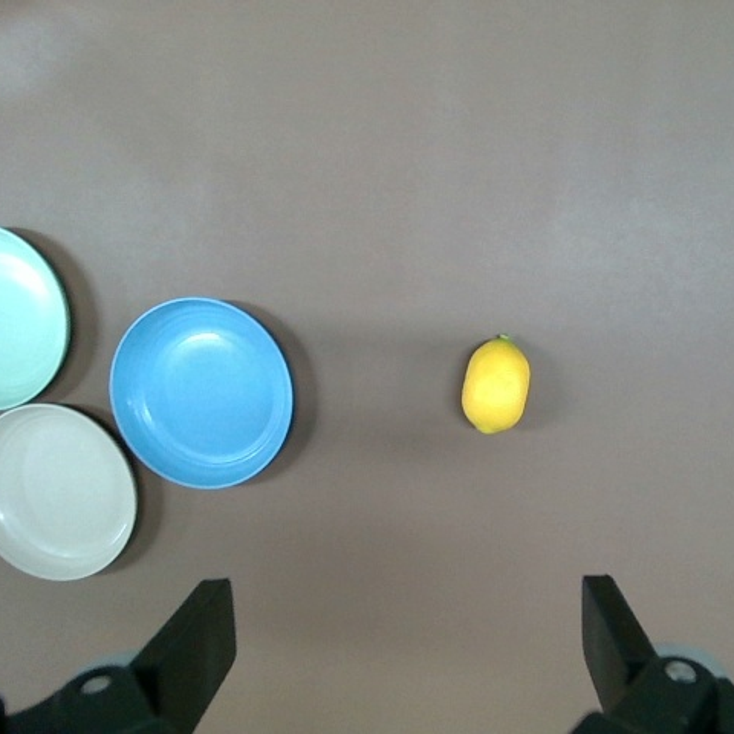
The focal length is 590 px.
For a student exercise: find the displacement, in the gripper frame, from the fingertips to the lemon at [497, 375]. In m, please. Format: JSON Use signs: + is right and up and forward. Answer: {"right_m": 0.056, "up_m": 0.014, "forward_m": 0.353}
